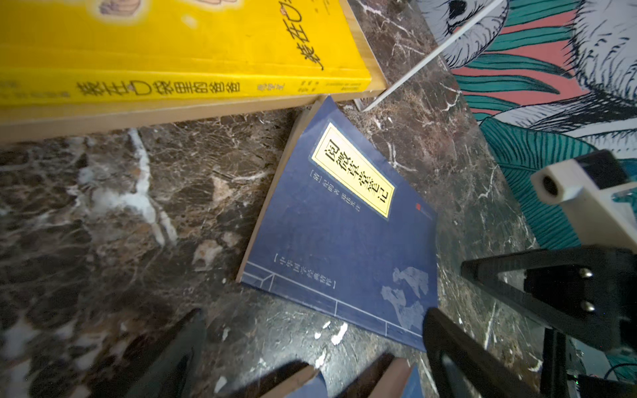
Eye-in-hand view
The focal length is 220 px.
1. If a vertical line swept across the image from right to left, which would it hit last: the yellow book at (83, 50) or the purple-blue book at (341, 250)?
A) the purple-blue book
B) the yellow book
B) the yellow book
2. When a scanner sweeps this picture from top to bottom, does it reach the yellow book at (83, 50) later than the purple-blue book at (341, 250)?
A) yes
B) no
B) no
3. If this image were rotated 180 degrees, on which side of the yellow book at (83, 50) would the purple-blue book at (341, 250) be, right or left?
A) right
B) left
B) left
